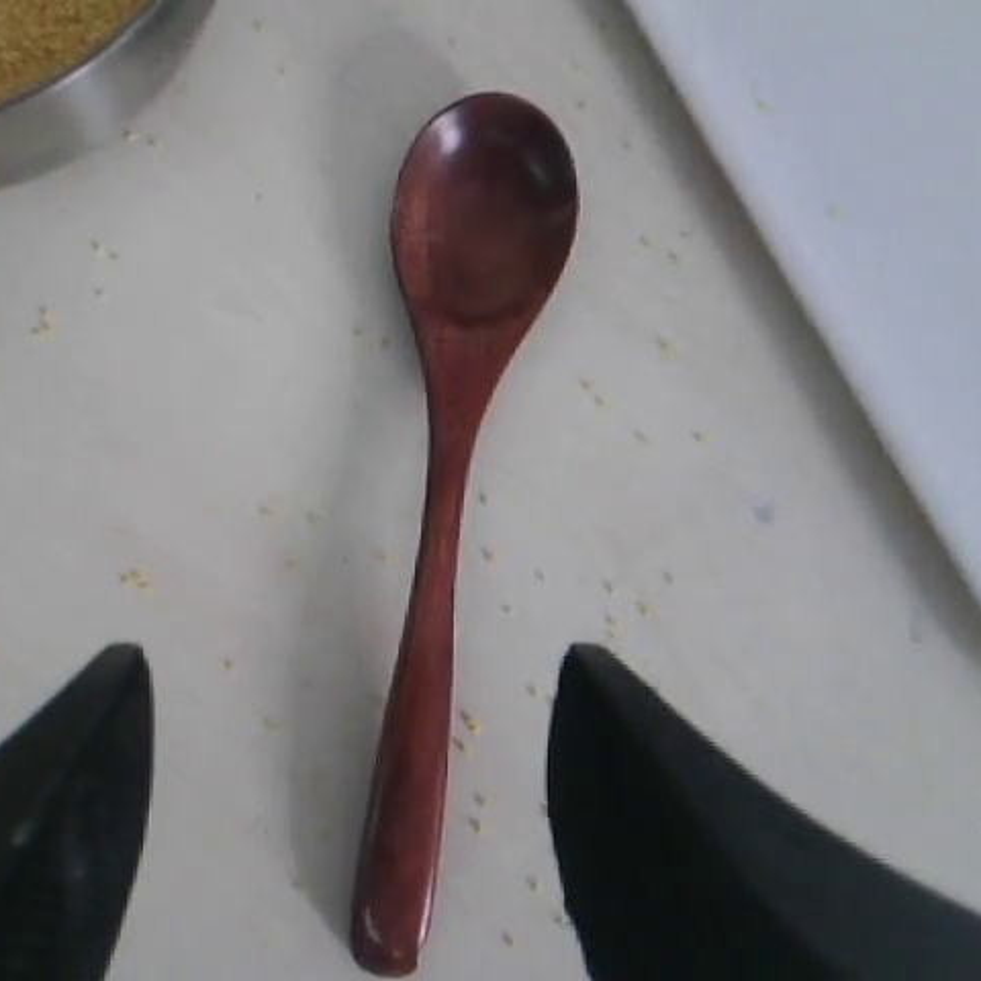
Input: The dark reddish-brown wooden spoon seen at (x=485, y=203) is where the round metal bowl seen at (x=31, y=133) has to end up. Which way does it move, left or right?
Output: right
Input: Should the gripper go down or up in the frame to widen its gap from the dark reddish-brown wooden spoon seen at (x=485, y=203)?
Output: down
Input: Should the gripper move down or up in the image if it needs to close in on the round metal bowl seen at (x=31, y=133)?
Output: up
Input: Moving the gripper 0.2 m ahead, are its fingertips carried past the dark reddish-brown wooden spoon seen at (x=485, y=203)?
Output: yes
